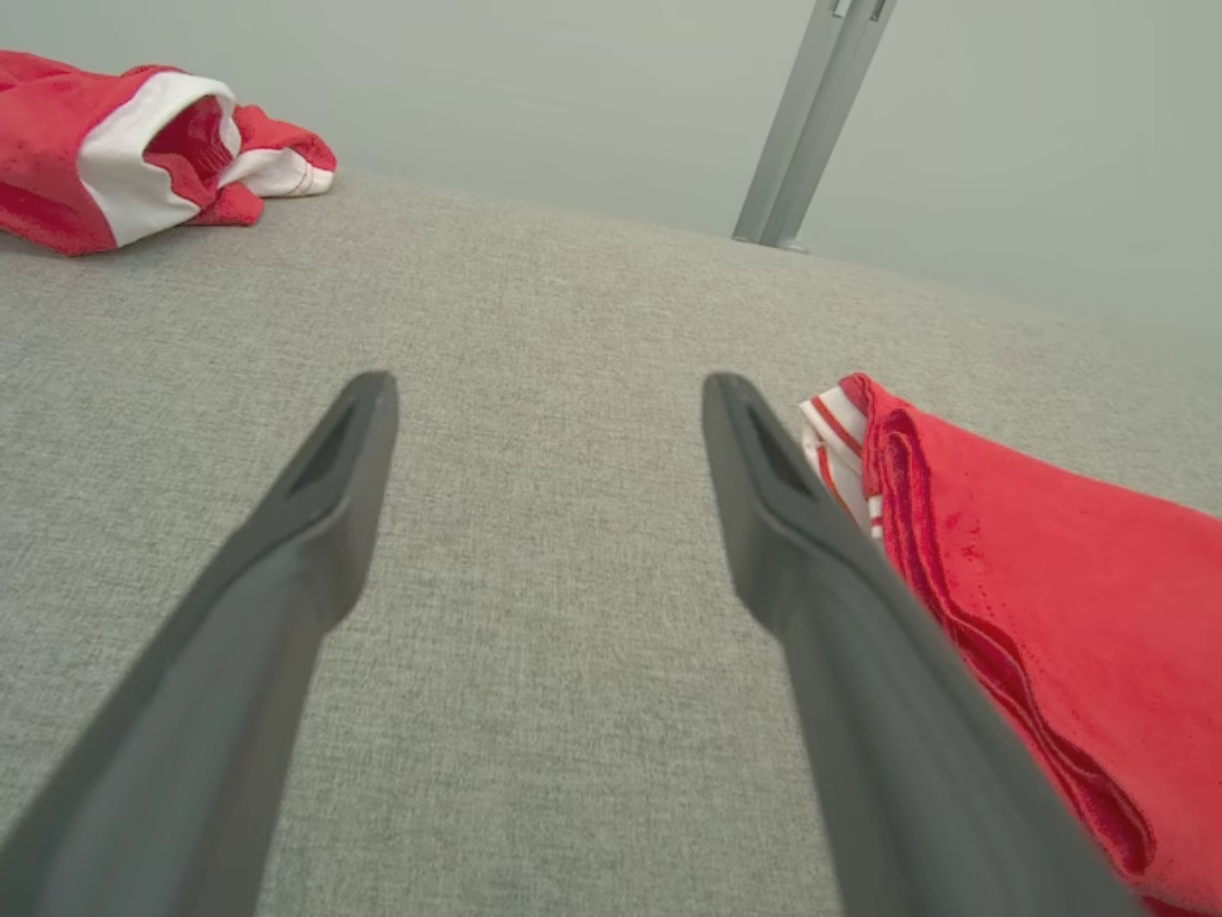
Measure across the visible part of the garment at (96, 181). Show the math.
Physical size ≈ 7.0 cm
Edge pixels: (90, 251), (107, 77)
Apparent size = √((107 − 90)² + (251 − 77)²) = 175 px
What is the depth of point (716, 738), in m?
0.192
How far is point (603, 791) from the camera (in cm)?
17.8
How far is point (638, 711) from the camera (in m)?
0.194
